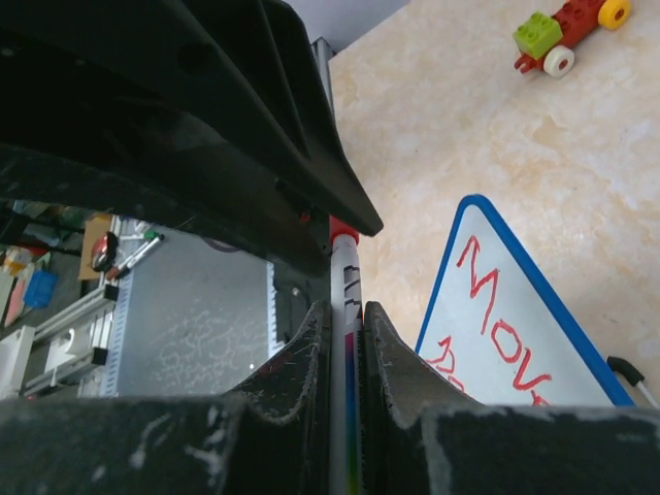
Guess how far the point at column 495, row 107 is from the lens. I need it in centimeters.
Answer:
It's roughly 46.7cm from the lens.
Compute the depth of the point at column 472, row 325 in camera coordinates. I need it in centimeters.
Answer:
Looks like 26.6cm.
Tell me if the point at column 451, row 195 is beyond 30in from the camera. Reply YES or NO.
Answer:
NO.
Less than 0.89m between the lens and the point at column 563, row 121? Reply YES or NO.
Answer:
YES.
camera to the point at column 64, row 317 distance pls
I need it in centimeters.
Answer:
Estimated at 89.5cm.
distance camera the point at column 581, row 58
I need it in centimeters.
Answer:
42.3cm.
